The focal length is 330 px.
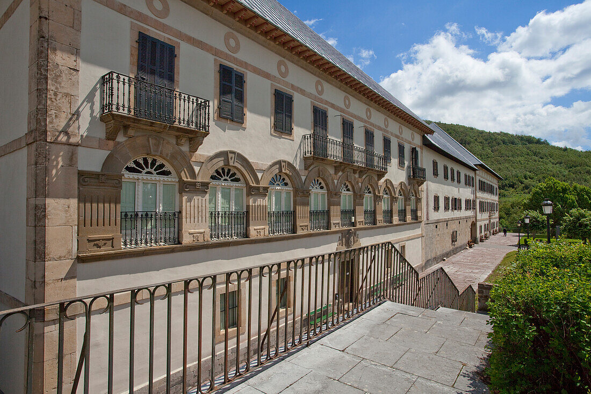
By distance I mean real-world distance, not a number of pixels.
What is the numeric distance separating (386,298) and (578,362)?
154 inches

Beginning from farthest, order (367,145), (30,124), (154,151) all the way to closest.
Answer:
(367,145), (154,151), (30,124)

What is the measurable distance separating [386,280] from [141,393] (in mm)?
6419

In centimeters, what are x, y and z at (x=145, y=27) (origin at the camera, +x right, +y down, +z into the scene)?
(-396, -448, 874)

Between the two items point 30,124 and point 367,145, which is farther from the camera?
point 367,145

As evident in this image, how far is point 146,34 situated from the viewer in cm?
874

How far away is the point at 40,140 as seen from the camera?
6.91m

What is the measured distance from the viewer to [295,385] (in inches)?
133

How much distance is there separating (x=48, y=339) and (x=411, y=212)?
73.7 ft

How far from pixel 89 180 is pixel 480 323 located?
27.4 ft

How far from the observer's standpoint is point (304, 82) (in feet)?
46.8

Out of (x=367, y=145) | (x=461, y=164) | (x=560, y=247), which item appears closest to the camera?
(x=560, y=247)

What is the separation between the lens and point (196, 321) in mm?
9539

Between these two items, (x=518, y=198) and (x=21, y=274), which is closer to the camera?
(x=21, y=274)

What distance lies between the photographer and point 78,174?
7.39 metres

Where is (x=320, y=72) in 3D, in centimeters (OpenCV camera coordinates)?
(114, -567, 1513)

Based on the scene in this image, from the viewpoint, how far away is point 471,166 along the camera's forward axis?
38.6 meters

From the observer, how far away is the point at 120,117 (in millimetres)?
7680

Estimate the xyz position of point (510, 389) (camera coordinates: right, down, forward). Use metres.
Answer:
(1.88, 1.69, 2.90)

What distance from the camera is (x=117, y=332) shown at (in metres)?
7.67

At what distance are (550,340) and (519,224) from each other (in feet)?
148

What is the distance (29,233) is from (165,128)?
377 cm

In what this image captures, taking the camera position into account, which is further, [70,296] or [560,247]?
[70,296]
